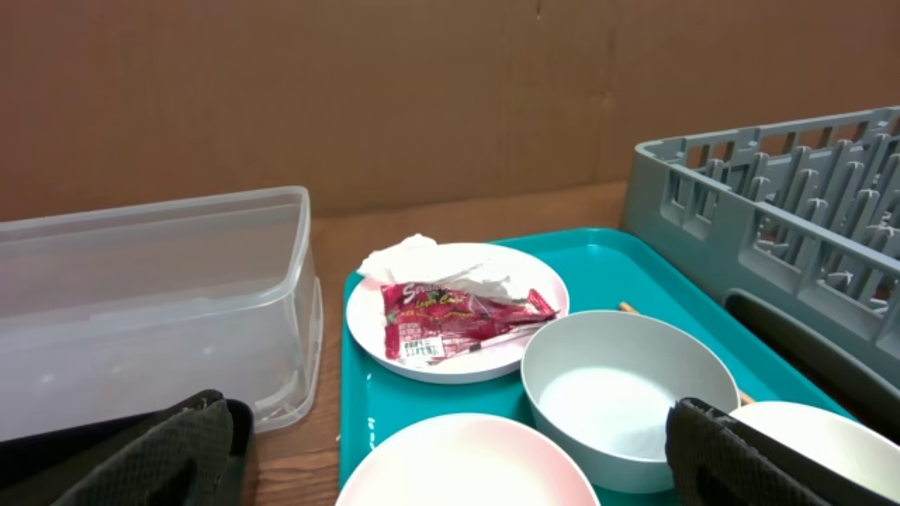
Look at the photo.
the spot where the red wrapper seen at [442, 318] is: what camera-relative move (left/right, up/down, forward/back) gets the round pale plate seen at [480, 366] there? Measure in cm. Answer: 2.8 to the left, 3.4 up, 1.0 forward
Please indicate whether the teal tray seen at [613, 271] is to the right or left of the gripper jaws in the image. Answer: right
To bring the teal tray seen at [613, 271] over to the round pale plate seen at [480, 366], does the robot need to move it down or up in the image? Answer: down
